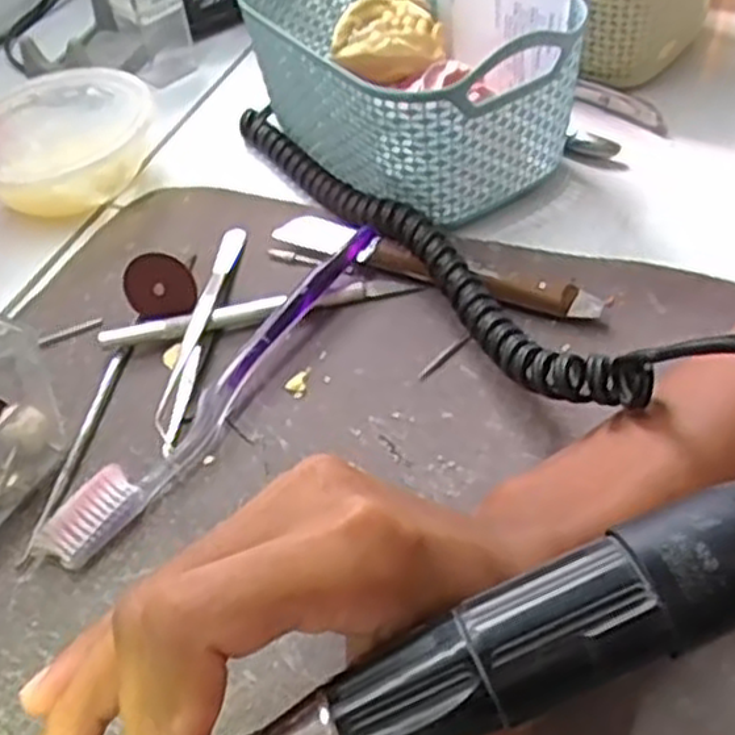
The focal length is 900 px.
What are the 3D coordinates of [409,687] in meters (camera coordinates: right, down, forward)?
(0.008, 0.065, 0.189)

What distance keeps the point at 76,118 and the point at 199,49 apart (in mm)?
134

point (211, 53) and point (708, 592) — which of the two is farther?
point (211, 53)

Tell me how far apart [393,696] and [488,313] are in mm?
189

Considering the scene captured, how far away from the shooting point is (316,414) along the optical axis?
35.6cm

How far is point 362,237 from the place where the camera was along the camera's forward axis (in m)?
0.406

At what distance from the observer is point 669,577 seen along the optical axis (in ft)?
0.619

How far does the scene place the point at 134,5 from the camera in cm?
51.1

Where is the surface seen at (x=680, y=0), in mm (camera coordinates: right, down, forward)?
(162, -191, 462)

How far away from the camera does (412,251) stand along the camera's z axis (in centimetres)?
39.0

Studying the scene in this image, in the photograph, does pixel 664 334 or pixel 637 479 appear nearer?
pixel 637 479

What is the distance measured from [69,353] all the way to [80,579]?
11.3cm

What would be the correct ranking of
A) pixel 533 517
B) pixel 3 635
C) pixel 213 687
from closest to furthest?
pixel 213 687
pixel 533 517
pixel 3 635

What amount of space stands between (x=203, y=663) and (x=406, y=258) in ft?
0.793

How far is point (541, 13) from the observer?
418 millimetres

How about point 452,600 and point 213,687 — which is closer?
point 213,687

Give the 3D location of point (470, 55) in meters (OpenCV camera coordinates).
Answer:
(0.055, -0.169, 0.481)

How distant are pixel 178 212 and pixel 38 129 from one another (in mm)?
86

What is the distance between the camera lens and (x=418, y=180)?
15.65 inches

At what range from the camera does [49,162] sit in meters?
0.434

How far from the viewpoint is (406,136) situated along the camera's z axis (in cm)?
37.8

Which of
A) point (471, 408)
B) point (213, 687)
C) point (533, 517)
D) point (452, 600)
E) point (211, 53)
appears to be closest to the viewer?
point (213, 687)
